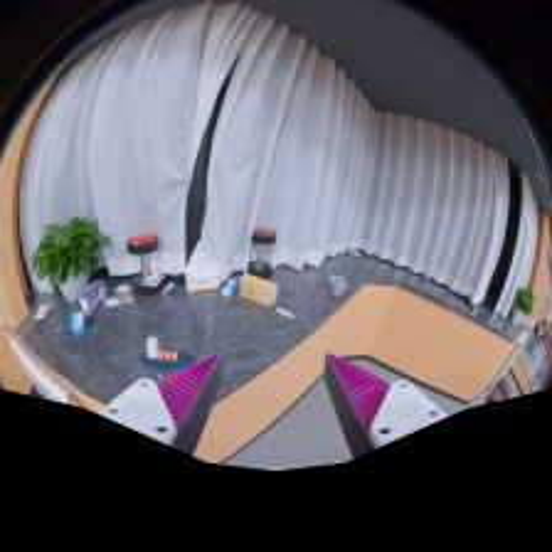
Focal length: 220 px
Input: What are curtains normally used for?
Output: Covering windows and blocking light
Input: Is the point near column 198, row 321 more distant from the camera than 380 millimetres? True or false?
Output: true
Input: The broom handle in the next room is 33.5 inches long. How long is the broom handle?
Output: The broom handle is 33.5 inches long.
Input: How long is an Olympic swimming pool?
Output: An Olympic swimming pool is 50 metres long.
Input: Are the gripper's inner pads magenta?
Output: Yes, they are
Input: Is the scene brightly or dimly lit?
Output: Fairly brightly lit
